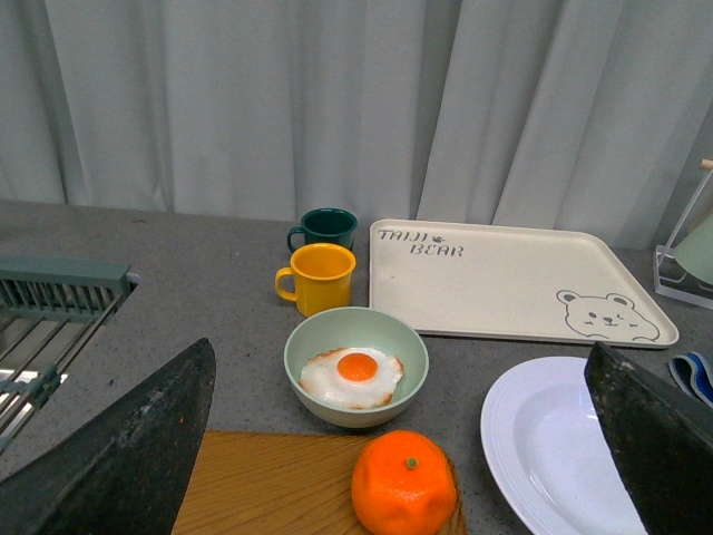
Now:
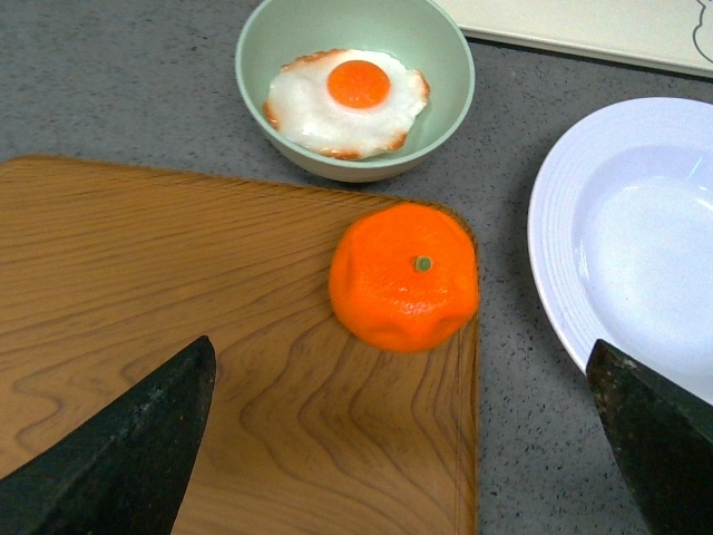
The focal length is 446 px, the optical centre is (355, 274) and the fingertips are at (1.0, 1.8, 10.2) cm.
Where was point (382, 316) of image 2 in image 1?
[391, 503]
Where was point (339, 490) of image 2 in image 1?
out of view
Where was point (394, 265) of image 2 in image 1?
[394, 466]
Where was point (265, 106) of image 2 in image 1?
[300, 383]
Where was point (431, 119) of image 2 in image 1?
[407, 383]
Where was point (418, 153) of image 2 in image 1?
[399, 401]
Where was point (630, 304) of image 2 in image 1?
[579, 502]
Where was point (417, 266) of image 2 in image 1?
[408, 465]
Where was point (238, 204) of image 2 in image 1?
[283, 449]
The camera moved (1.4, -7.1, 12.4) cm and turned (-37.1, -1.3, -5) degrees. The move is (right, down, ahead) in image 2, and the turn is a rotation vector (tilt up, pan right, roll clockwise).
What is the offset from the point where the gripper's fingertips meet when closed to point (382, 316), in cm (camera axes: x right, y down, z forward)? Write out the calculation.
Match in image 1: (391, 503)
Lens distortion: small
With the camera's turn undone = (391, 503) rotated by (37.1, 1.3, 5) degrees = (392, 199)
Parallax in y = 199 - 316 = -117 px
Pixels from centre = 199 - 274 = -75 px
Depth = (focal length · move down - pixels from centre · move ahead) / parallax = (446 · (-7.1) - (-75) · 12.4) / (-117) = (-3166.6 - (-930)) / (-117) = -2236.6 / (-117) = 19.1 cm
Right of the camera = (x - centre x) · depth / focal length = (382 - 355) · 19.1 / 446 = 1.2 cm
Down from the camera = (y - centre y) · depth / focal length = (316 - 274) · 19.1 / 446 = 1.8 cm
Offset = (right, down, depth) - fingertips = (1.2, 1.8, 19.1) - (1.0, 1.8, 10.2) = (0.2, 0.0, 8.9) cm
Would closing now pinch that exact spot? no
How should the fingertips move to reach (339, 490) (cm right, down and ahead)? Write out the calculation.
Match in image 1: out of view, so can't triangulate
Depth ≈ 21.7 cm
Right of the camera = (x - centre x) · depth / focal length = (339 - 355) · 21.7 / 446 = -0.8 cm
Down from the camera = (y - centre y) · depth / focal length = (490 - 274) · 21.7 / 446 = 10.5 cm
Offset = (right, down, depth) - fingertips = (-0.8, 10.5, 21.7) - (1.0, 1.8, 10.2) = (-1.8, 8.7, 11.5) cm
Would closing now pinch that exact spot? no
